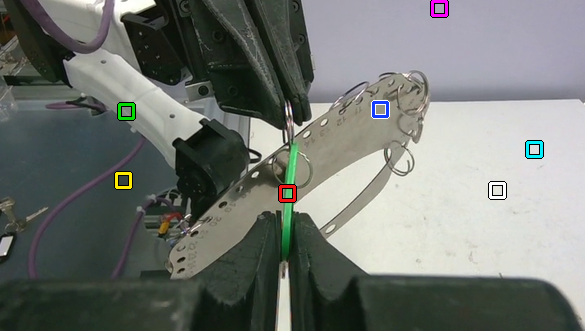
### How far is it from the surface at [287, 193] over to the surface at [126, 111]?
385 mm.

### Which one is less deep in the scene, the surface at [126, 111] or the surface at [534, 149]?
The surface at [126, 111].

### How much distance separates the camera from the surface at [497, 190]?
577 mm.

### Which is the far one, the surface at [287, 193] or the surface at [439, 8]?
The surface at [439, 8].

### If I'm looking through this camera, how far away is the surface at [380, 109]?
165 mm.

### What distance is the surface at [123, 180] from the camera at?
571 mm.

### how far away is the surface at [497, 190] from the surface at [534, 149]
149 mm.

